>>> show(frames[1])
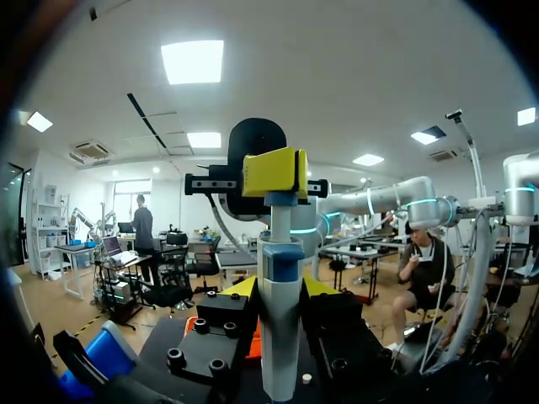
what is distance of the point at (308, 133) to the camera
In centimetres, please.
about 293 cm
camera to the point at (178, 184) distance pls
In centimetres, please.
about 471 cm
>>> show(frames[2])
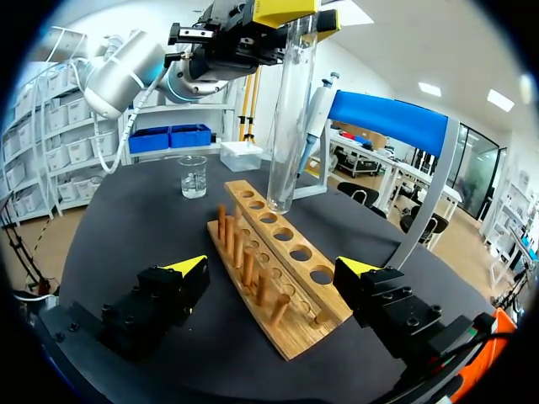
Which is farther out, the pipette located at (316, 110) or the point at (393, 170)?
the point at (393, 170)
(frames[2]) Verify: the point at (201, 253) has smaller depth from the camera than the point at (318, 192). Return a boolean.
true
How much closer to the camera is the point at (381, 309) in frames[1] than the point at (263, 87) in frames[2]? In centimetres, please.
42 cm
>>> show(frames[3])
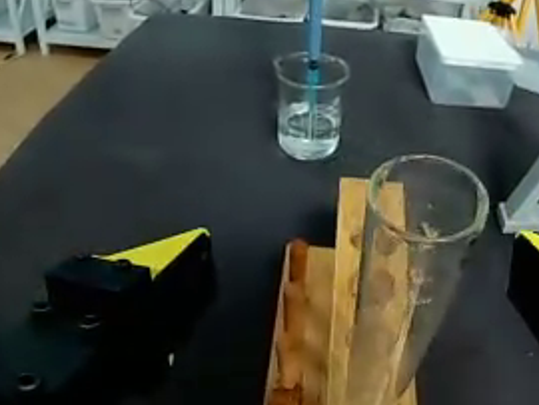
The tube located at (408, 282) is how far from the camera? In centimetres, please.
about 7 cm
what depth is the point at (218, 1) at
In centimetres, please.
about 174 cm
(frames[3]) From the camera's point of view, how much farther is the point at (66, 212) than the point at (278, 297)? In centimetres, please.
about 5 cm
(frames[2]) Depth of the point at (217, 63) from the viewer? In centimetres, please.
about 13 cm
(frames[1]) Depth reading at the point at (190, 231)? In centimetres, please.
about 462 cm
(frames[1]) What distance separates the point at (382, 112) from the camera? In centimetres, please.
about 200 cm
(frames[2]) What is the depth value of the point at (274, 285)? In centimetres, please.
about 20 cm
